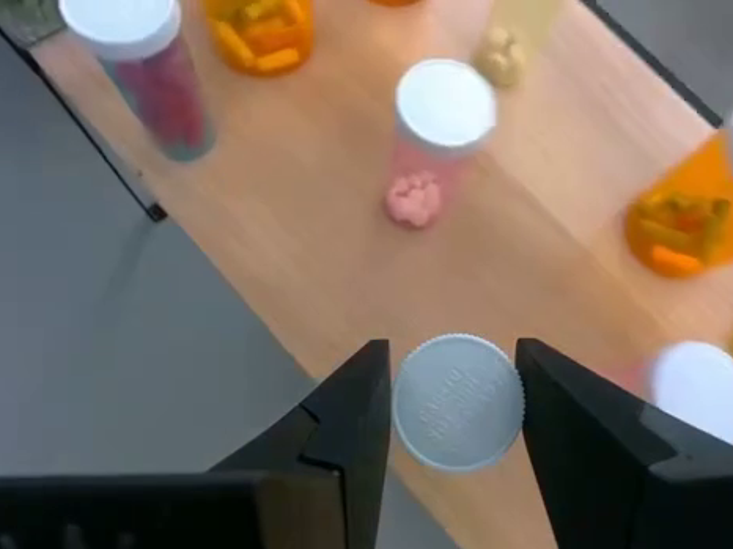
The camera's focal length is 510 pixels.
If the white-capped pink-pill bottle at (445,103) slides left in the image, does the sideways gap between it and the orange bottle at (260,29) get smaller?
A) no
B) yes
B) yes
Trading the positions of the white-capped pink-pill bottle at (445,103) and the orange bottle at (260,29), which of them, the white-capped pink-pill bottle at (445,103) or the orange bottle at (260,29), moves to the left?
A) the white-capped pink-pill bottle
B) the orange bottle
A) the white-capped pink-pill bottle
